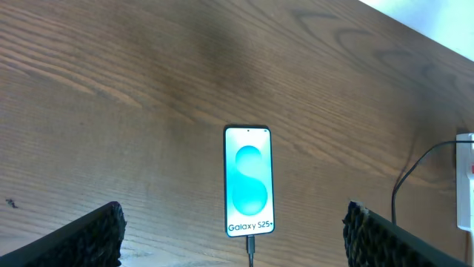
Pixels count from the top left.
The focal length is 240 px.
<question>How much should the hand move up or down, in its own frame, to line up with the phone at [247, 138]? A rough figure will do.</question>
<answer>9 cm down.</answer>
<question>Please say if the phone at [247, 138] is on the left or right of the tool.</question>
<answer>Right.</answer>
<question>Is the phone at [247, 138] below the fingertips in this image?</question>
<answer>No.</answer>
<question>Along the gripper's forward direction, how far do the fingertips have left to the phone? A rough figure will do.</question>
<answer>25 cm.</answer>
